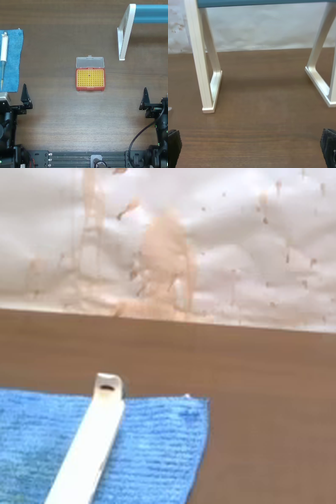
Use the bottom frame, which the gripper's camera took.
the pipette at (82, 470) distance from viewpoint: 36.1 cm
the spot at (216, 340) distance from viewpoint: 58.8 cm
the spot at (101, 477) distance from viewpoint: 37.8 cm
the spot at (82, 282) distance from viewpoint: 63.6 cm
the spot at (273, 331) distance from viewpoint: 60.8 cm
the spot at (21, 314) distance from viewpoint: 64.3 cm
